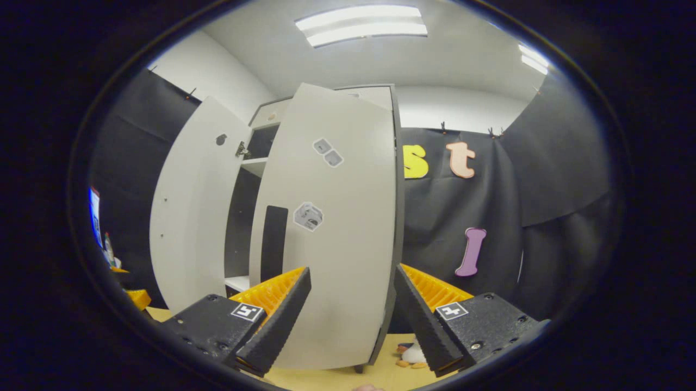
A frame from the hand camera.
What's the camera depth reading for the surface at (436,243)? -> 73.0 cm
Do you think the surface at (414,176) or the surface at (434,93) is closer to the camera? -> The surface at (414,176)
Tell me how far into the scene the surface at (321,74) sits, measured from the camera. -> 149.4 cm
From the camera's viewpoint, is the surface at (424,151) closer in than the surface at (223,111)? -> No
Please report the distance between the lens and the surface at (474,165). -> 75.6 cm
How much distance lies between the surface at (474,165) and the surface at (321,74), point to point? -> 190.7 cm
